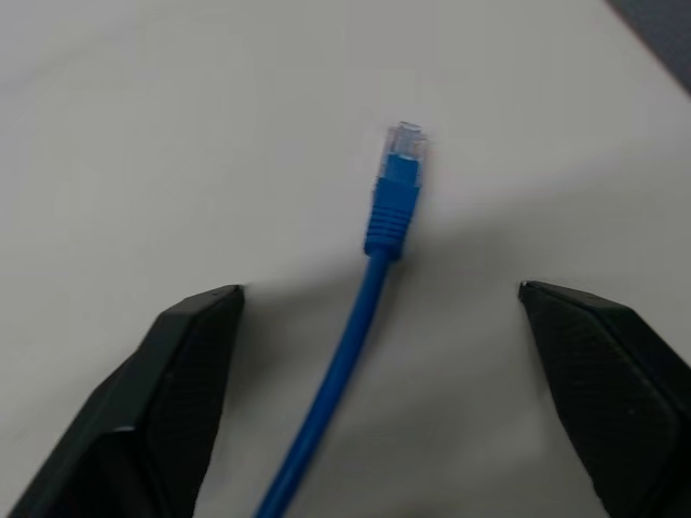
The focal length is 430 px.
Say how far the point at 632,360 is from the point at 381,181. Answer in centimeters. 6.0 centimeters
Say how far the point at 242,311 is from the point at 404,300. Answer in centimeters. 3.8 centimeters
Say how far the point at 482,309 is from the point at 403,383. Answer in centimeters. 2.5 centimeters
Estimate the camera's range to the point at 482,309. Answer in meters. 0.098 meters
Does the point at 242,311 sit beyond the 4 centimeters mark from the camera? yes
